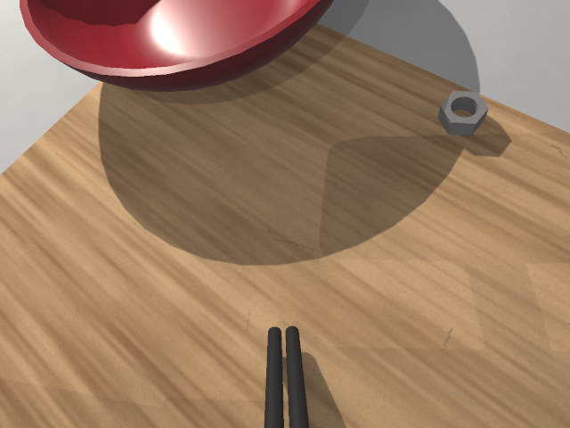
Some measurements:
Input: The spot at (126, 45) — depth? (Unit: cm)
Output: 18.6 cm.
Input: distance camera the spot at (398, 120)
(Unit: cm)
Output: 15.5 cm.
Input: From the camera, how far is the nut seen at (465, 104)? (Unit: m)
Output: 0.149 m.
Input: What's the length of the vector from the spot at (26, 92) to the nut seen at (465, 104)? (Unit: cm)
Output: 18.0 cm.
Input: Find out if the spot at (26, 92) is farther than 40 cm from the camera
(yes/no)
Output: No.
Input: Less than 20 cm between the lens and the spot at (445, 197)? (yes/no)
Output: Yes.
